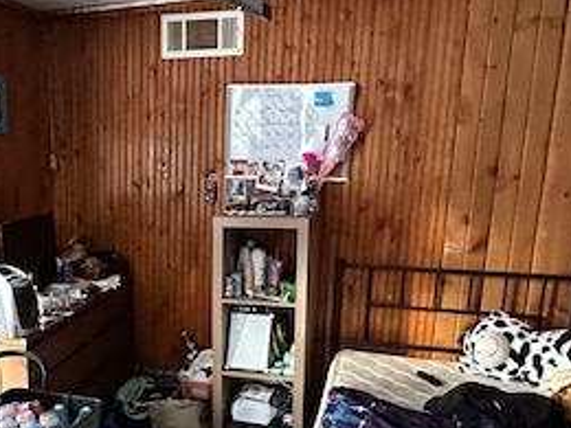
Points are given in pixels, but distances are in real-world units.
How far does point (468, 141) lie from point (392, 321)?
37.8 inches

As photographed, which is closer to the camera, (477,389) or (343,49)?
(477,389)

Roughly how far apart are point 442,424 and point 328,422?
1.32 feet

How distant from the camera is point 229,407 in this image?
3490mm

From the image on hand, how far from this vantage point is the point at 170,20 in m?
3.81

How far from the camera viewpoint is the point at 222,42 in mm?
3778

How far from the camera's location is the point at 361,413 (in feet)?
8.24

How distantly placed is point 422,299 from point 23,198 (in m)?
2.25

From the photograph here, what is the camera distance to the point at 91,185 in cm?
402

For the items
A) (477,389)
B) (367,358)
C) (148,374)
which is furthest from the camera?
(148,374)

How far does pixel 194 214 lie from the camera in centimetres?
391

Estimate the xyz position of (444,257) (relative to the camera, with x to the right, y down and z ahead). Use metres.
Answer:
(0.77, 0.24, 3.61)

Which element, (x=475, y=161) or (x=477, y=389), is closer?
(x=477, y=389)

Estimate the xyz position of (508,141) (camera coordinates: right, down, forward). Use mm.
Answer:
(999, -311, 3492)

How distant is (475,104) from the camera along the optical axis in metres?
3.52

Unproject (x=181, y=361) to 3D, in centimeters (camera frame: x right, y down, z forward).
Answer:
(-64, 90, 406)

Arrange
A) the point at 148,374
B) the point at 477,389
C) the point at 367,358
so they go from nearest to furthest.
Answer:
1. the point at 477,389
2. the point at 367,358
3. the point at 148,374

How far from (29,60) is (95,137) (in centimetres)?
56

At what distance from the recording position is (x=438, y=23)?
3.53m

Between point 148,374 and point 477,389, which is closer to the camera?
point 477,389

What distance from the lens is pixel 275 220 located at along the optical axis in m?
3.30

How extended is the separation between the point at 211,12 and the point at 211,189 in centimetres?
92

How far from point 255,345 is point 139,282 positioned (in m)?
0.95
